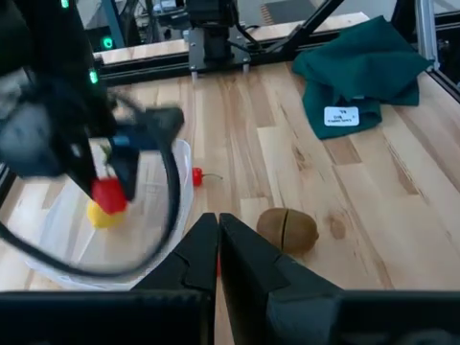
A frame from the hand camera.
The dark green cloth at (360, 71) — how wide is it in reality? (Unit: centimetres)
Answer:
Around 20 cm.
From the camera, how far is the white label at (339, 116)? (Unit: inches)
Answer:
Around 20 in.
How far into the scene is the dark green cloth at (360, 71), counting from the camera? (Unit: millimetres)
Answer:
Around 499 mm.
